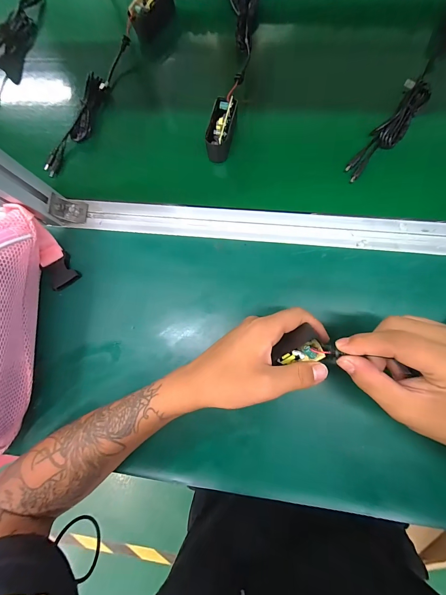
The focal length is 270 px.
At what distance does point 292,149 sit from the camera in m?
0.661

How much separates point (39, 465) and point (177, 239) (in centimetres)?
27.7

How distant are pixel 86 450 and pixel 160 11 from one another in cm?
59.3

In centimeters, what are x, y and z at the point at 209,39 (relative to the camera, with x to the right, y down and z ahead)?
(-2.3, -45.0, 47.2)

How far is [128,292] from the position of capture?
0.357m

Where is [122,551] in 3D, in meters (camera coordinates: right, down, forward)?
(-0.383, 0.967, 1.030)

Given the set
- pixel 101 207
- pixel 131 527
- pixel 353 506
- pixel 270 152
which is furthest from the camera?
pixel 131 527

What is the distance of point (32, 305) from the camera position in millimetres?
344

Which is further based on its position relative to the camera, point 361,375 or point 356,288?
point 356,288

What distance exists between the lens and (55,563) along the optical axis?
9.03 inches

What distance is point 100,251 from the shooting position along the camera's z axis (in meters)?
0.364

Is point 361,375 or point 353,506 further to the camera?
point 353,506

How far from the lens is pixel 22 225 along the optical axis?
30.8cm

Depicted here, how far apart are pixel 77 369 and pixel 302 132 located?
676 millimetres

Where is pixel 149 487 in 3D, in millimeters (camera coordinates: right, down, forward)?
(-304, 792, 1125)

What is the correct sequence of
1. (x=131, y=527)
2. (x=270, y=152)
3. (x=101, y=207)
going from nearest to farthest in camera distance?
(x=101, y=207)
(x=270, y=152)
(x=131, y=527)

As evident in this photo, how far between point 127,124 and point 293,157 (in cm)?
39.8

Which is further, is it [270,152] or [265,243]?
[270,152]

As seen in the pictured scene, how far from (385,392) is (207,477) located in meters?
0.225

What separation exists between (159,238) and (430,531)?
1.036 m

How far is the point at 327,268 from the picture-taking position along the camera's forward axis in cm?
33.4

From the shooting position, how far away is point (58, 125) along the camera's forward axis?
1.365 ft

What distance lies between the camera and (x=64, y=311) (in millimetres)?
364
